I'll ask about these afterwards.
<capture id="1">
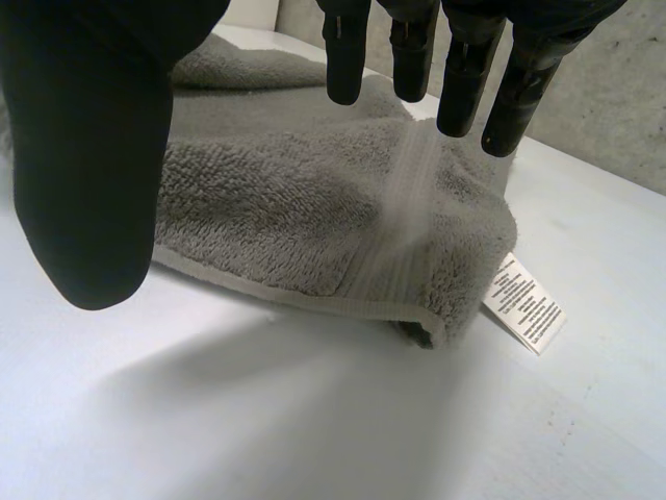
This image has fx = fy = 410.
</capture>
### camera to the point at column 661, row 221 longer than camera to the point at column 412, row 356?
Yes

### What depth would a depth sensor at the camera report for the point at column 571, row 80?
~59.2 centimetres

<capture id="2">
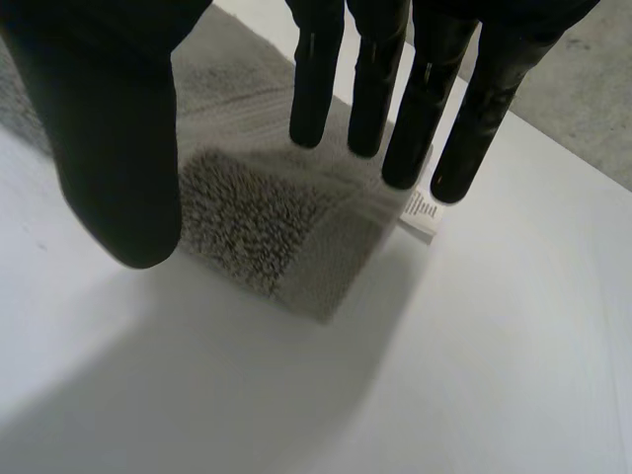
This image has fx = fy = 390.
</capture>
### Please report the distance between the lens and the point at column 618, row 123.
~50.7 centimetres

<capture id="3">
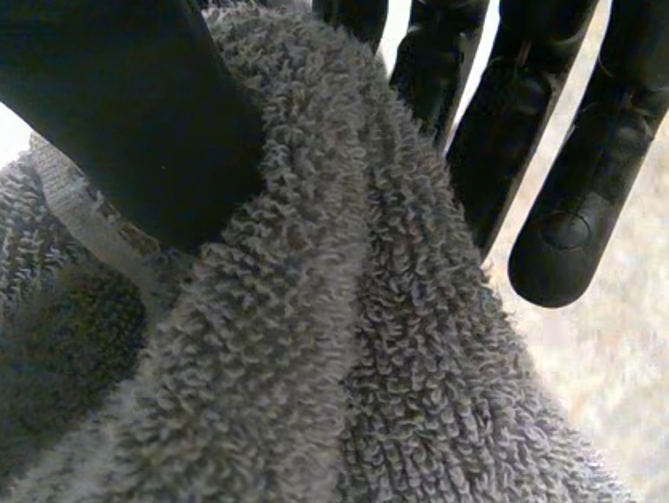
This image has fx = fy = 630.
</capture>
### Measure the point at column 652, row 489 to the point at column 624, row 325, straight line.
~17.8 centimetres

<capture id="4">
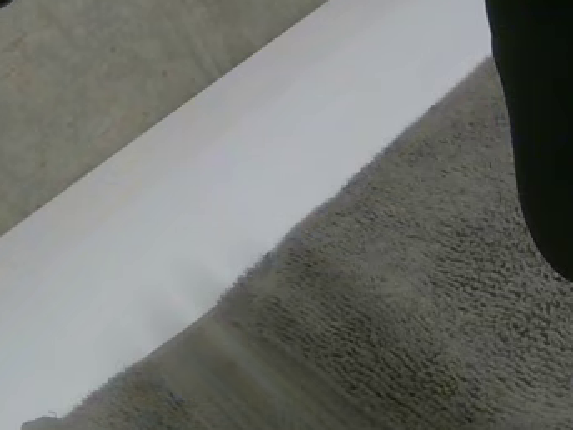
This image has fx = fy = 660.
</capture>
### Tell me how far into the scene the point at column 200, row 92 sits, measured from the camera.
~68.4 centimetres

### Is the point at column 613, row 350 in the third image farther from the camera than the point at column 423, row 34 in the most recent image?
Yes

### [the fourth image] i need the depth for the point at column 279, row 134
~47.1 centimetres

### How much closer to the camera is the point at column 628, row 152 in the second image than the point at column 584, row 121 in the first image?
7.9 centimetres

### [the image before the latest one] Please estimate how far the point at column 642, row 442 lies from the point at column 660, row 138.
~35.8 centimetres

